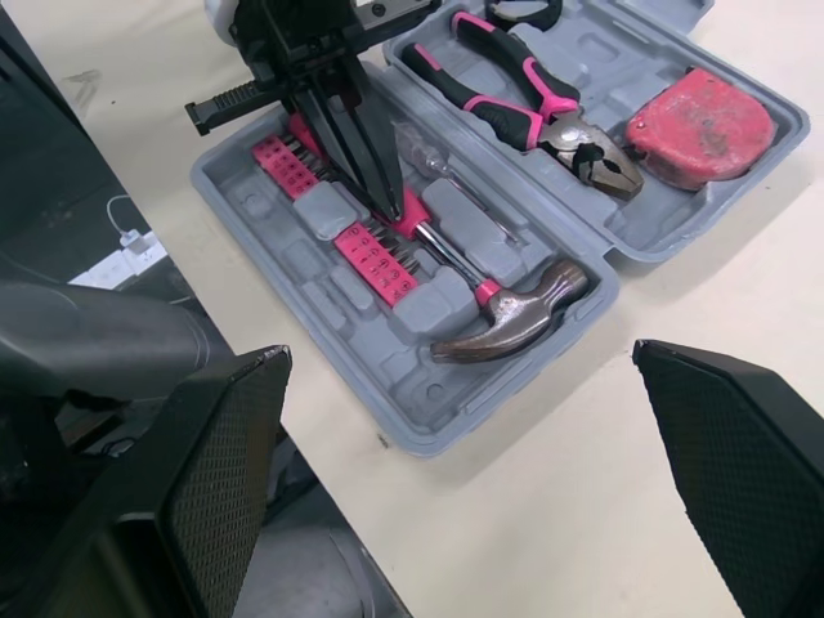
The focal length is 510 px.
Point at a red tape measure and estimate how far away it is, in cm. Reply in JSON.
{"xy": [702, 122], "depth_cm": 24.1}
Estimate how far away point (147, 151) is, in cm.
30.1
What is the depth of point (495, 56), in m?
0.288
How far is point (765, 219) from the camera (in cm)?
23.8
